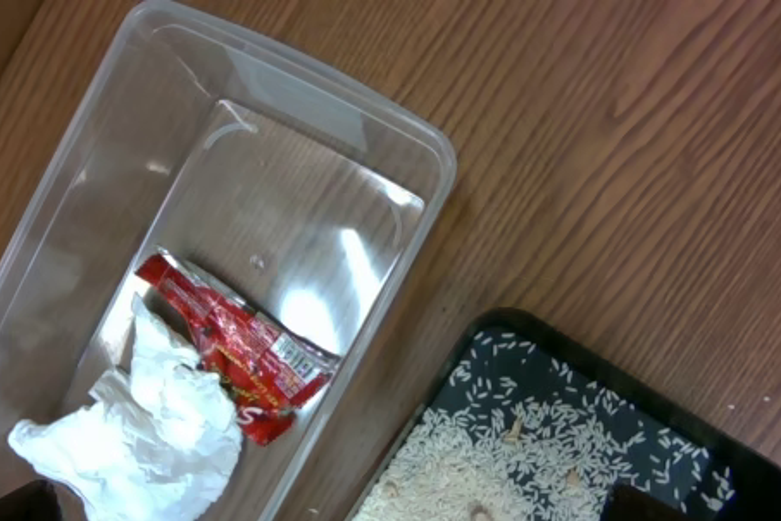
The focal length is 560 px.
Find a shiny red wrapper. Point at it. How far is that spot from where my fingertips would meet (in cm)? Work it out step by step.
Where the fingertips would meet: pixel (326, 514), depth ~ 9.5 cm
Shiny red wrapper: pixel (233, 337), depth ~ 34.2 cm
Ahead = object depth - fingertip depth = 34.2 - 9.5 = 24.7 cm
Right of the fingertips ~ -5.7 cm
Down from the fingertips ~ -1.7 cm
Distance = sqrt(ahead**2 + right**2 + down**2) = sqrt(24.7**2 + (-5.7)**2 + (-1.7)**2) = 25.4 cm
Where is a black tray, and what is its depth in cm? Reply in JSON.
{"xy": [747, 483], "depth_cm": 30.8}
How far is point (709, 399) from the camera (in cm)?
31.6
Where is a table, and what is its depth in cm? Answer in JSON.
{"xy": [645, 173], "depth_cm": 32.5}
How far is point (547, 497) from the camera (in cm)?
32.7
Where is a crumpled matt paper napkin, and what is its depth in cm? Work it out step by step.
Pixel: (154, 439)
Edge pixels: (89, 391), (208, 507)
Apparent size = sqrt((208 - 89)**2 + (507 - 391)**2) = 166 px
Actual size ~ 10.4 cm
Depth = focal length * actual size / apparent size = 560 * 10.4 / 166 = 35.1 cm
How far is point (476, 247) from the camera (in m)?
0.342
